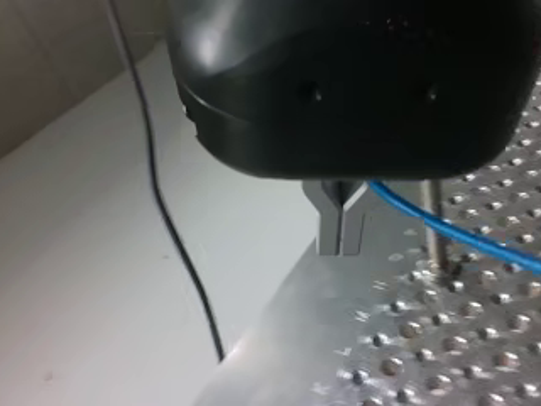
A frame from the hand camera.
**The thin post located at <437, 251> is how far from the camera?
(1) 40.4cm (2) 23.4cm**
(2)

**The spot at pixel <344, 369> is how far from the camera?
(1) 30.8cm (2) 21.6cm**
(2)

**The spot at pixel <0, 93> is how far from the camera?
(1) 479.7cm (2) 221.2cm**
(2)

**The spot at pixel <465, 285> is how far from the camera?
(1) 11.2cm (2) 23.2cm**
(2)

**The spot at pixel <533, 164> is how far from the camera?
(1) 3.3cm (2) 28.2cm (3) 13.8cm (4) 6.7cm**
(2)

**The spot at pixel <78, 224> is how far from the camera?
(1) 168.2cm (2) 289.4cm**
(1)

